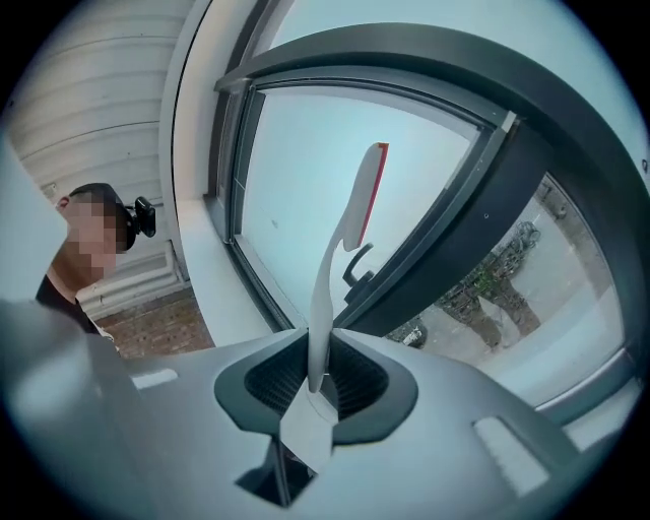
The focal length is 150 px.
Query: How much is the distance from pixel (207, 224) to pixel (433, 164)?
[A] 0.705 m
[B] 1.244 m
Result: [B] 1.244 m
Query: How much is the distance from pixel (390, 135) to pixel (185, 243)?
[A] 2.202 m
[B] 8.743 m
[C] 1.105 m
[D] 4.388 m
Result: [C] 1.105 m
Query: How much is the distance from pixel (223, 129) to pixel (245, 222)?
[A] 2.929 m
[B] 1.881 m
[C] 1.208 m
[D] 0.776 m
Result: [D] 0.776 m
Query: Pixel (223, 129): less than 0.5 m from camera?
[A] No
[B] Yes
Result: [A] No
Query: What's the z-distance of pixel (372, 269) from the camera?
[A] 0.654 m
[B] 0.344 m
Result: [B] 0.344 m
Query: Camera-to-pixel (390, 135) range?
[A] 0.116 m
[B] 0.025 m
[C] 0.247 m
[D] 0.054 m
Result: [C] 0.247 m
